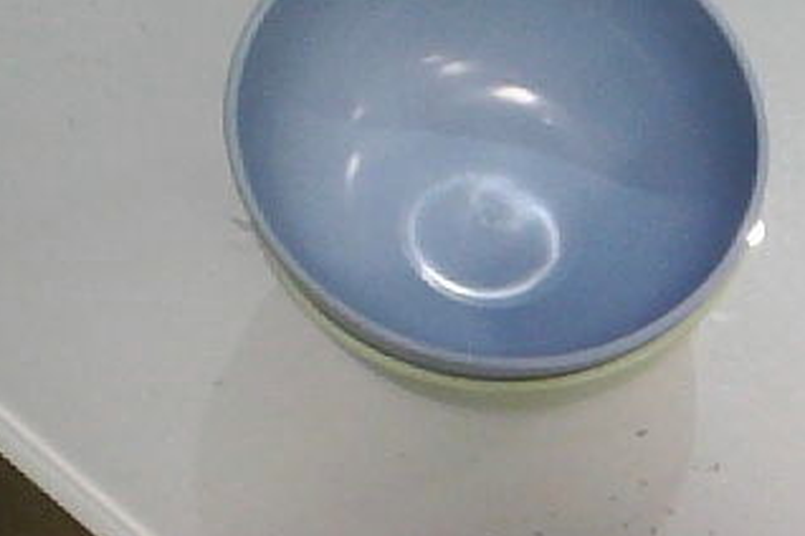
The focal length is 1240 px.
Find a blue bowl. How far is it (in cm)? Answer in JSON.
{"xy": [494, 120], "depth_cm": 36.8}
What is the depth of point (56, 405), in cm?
35.5
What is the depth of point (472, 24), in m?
0.353
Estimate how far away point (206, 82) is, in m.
0.398
